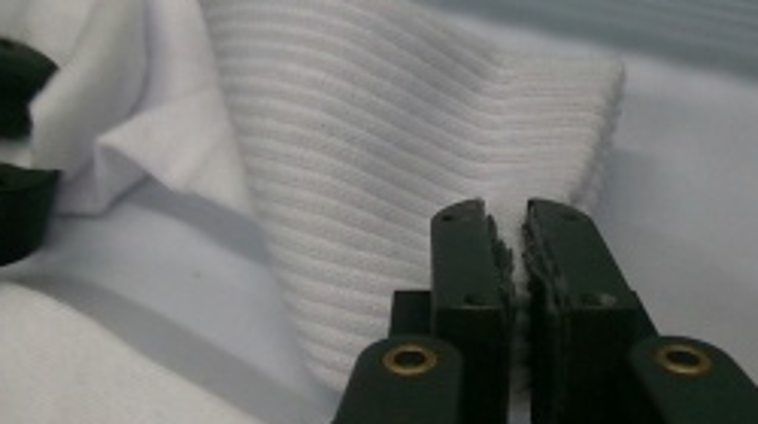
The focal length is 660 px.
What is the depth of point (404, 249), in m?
0.098
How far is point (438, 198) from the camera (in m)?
0.107
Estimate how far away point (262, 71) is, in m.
0.101
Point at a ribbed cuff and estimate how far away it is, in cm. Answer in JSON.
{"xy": [371, 131], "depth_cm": 10.0}
